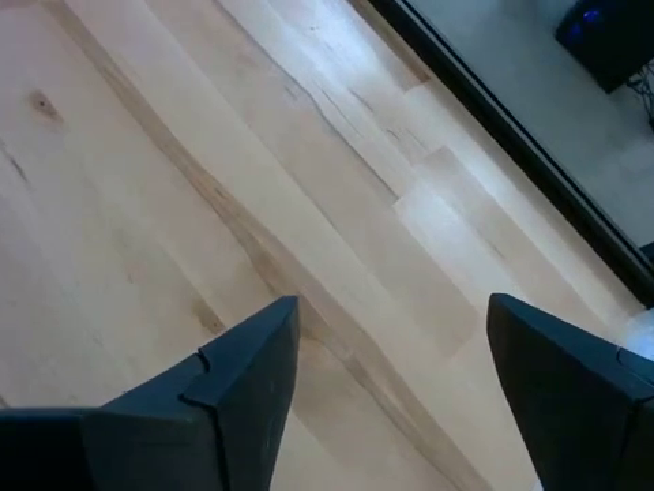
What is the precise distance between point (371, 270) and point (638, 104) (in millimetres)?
2795

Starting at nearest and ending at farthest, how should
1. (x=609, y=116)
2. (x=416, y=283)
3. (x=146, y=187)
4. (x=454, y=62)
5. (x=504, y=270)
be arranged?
(x=146, y=187)
(x=416, y=283)
(x=504, y=270)
(x=454, y=62)
(x=609, y=116)

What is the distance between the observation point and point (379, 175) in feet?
0.997

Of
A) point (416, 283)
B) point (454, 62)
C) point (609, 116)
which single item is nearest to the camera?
point (416, 283)

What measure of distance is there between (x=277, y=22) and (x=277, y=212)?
0.541 feet

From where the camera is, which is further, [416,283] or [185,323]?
[416,283]

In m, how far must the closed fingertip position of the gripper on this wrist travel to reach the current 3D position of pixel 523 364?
0.031

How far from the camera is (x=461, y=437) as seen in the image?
240mm

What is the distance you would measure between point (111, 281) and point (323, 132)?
0.530 ft

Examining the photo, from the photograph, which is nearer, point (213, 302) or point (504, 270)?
point (213, 302)

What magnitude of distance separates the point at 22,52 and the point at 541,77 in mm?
2316

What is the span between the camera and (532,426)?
8.3cm

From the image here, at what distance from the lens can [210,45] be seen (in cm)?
30.3

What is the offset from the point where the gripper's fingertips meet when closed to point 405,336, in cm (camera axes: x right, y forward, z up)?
(2.7, 14.8, -3.5)

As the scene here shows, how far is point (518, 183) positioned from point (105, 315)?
0.305 meters

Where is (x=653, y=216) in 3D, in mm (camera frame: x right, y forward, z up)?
(1503, 1909, 135)

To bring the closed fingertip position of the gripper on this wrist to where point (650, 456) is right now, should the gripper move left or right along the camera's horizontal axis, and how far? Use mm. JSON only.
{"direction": "right", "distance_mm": 22}

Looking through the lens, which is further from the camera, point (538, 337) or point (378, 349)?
point (378, 349)

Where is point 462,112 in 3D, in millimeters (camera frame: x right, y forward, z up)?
(115, 366, 113)

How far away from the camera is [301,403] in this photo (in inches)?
8.73

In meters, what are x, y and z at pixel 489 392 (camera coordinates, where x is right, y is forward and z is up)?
(0.098, 0.259, -0.088)

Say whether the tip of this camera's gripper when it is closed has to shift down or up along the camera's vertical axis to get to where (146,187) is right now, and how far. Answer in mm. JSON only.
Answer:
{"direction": "up", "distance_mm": 48}

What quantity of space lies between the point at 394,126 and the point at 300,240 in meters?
0.129

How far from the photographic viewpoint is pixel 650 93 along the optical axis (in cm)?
230.2

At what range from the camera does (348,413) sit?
0.227 m

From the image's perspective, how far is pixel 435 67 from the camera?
0.372m

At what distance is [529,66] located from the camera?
2.086 meters
